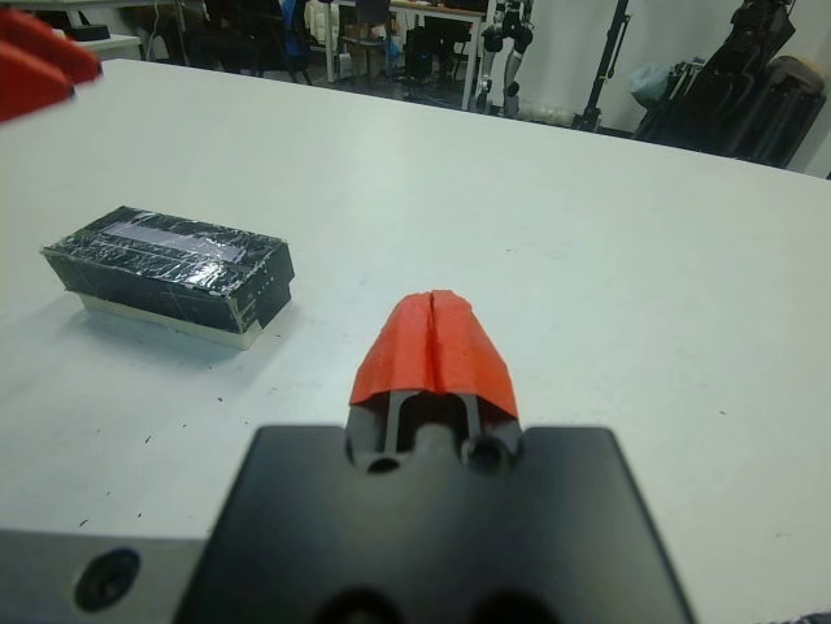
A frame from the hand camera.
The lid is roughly 57 mm across.
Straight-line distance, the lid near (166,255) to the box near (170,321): 34 mm.
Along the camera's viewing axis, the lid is 194 mm out.
